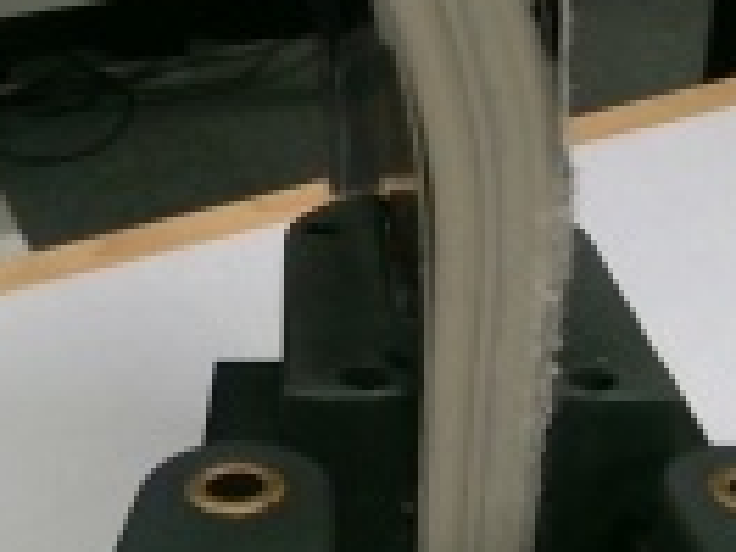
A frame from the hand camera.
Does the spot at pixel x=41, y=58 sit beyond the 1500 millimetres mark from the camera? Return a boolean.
True

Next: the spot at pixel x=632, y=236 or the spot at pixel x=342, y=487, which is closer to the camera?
The spot at pixel x=342, y=487.

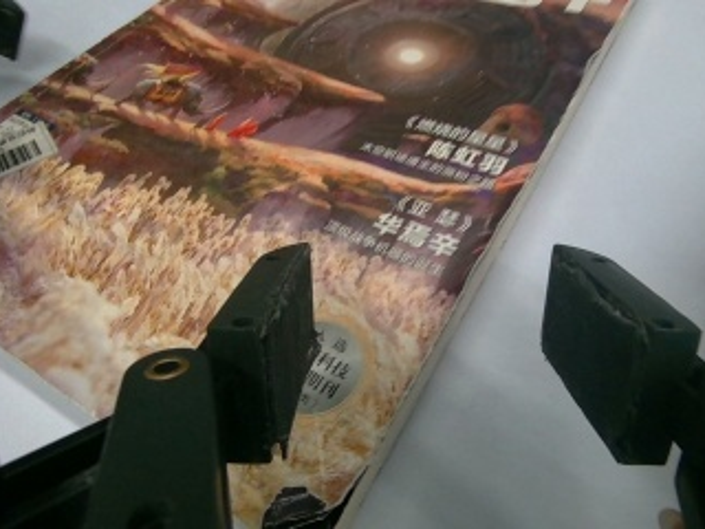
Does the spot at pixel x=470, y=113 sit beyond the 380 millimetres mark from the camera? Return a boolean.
False

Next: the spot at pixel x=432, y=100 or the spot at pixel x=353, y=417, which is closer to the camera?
The spot at pixel x=353, y=417.

